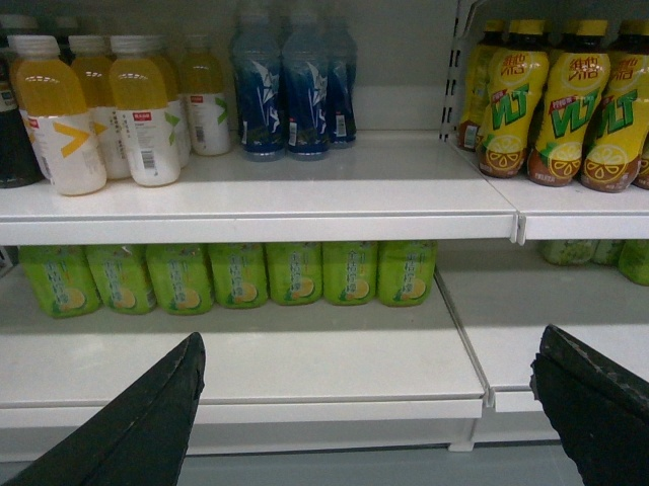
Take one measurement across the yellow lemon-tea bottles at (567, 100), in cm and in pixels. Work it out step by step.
Actual span ≈ 6.5 cm
Edge pixels: (545, 93), (595, 109)
Apparent span = √((595 - 545)² + (109 - 93)²) = 52 px
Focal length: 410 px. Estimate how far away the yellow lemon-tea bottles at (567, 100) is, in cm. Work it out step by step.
Depth = focal length · actual span / apparent span = 410 · 6.5 / 52 = 51.2 cm
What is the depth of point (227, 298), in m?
0.72
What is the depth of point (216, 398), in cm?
58.1
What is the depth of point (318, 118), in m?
0.65
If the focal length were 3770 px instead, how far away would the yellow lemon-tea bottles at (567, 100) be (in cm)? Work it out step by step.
Depth = focal length · actual span / apparent span = 3770 · 6.5 / 52 = 471.2 cm
